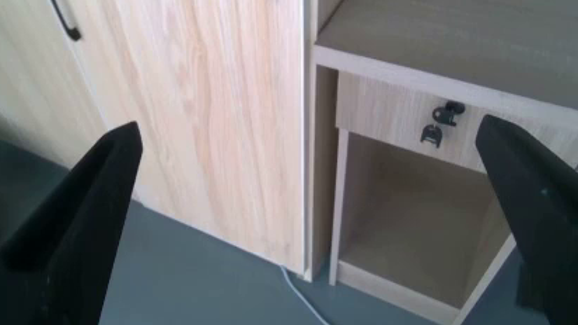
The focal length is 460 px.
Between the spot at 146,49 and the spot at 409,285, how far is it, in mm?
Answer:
approximately 685 mm
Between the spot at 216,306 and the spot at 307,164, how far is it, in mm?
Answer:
approximately 497 mm
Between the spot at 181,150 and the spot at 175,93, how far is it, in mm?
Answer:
approximately 155 mm
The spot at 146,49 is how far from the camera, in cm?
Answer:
approximately 68.2 cm
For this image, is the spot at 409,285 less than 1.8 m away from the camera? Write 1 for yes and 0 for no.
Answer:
1
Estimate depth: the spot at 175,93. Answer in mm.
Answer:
approximately 731 mm
